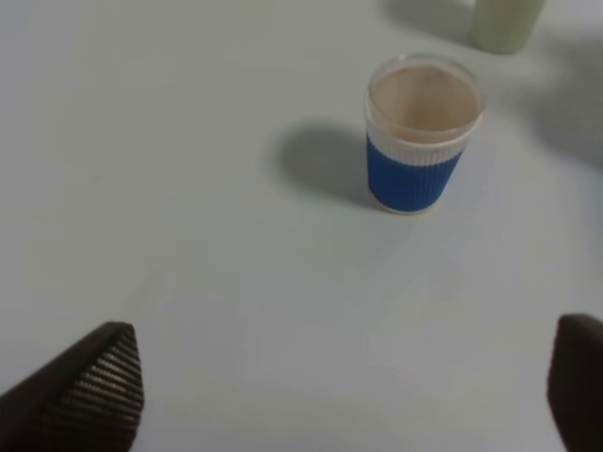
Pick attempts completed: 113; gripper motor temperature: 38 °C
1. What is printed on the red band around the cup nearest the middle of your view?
The band is blue, not red, and looks plain.
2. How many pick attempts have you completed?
113 pick attempts.
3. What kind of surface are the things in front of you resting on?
They are on a plain, smooth, pale grey surface.
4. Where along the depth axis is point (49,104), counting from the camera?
305 mm
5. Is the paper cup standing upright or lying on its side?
Standing upright.
